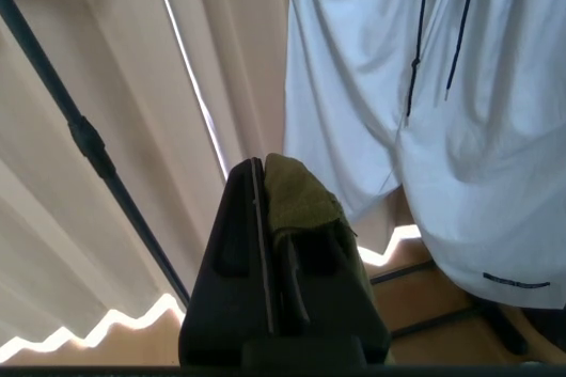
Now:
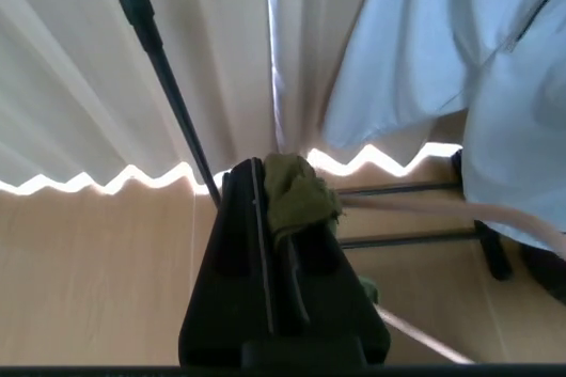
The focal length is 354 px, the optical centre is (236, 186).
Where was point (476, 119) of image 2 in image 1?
[411, 190]
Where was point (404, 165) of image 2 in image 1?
[381, 253]
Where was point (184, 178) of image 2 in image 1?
[168, 311]
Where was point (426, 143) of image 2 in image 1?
[395, 228]
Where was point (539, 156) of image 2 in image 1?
[478, 209]
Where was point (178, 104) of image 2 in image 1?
[139, 225]
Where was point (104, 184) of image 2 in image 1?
[84, 336]
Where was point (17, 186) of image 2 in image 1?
out of view
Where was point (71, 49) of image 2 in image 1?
[41, 199]
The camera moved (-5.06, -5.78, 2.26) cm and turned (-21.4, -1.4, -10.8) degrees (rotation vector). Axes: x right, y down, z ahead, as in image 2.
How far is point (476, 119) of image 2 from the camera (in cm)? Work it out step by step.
Same point in image 1: (411, 190)
Lens distortion: small
Corrected for the turn = (411, 190) rotated by (21.4, 1.4, 10.8) degrees = (440, 89)
Parallax in x = 440 - 476 = -36 px
Pixels from centre = 440 - 236 = 204 px
Depth = (focal length * move right - pixels from centre * move ahead) / parallax = (354 * (-5.06) - 204 * 2.26) / (-36) = (-1791.24 - 461.04) / (-36) = -2252.28 / (-36) = 62.6 cm
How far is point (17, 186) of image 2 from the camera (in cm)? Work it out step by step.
Same point in image 1: out of view, so can't triangulate
Depth ≈ 135.8 cm
